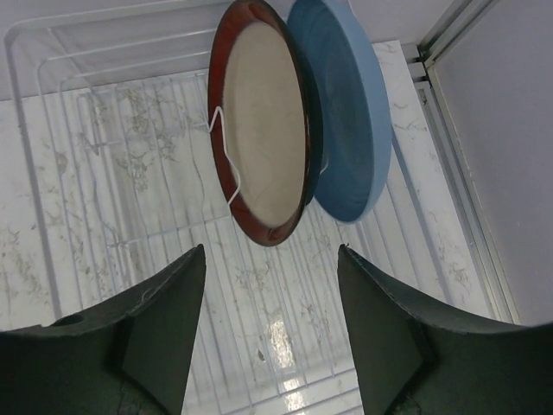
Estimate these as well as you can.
For the next grasp on the dish rack at [125, 194], shift left or shift right? Answer in a sentence.
=> That's left.
how far left-right is the red-rimmed plate at [262, 82] relative to the hand
Tell me briefly.
=> 7 millimeters to the left or so.
Would the dish rack at [125, 194] remain out ahead of the end effector after it moves 71 millimeters forward? Reply YES or NO.
=> YES
